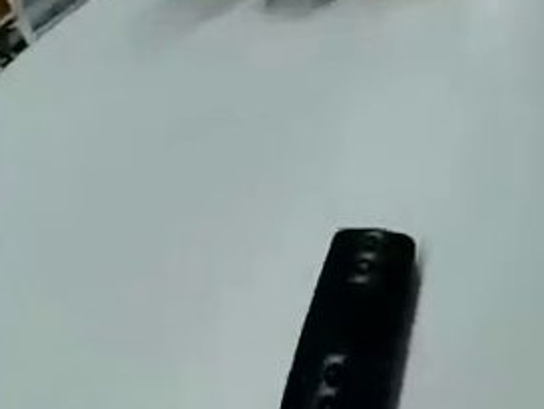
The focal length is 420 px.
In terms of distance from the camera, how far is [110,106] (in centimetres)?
36.9

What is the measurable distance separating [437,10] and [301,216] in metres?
0.268

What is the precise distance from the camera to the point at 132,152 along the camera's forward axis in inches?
11.86

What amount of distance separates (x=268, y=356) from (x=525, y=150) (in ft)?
0.574

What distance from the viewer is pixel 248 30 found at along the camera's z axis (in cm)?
39.7

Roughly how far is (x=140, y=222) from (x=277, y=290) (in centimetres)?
10.6

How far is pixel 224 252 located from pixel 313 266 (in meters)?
0.049

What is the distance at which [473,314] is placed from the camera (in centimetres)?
15.2

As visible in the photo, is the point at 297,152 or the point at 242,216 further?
the point at 297,152

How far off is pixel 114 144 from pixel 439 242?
256 millimetres

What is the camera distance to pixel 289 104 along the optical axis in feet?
0.932

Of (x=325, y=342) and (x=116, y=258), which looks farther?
(x=116, y=258)

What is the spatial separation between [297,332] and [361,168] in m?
0.097

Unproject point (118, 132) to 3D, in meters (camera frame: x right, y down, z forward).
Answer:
(-0.130, -0.060, 0.329)

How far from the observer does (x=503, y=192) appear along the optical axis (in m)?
0.189

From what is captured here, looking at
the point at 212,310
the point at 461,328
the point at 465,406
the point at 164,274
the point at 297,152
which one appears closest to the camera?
the point at 465,406

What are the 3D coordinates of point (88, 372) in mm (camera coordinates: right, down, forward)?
(-101, 75, 190)

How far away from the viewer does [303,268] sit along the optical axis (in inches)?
7.52

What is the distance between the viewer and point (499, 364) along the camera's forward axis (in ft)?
0.441

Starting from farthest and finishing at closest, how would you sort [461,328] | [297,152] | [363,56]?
[363,56]
[297,152]
[461,328]

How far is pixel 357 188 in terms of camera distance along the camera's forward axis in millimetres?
215

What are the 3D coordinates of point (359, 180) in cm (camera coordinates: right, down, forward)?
(4.6, -1.3, 21.8)

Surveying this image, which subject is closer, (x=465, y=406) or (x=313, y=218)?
(x=465, y=406)
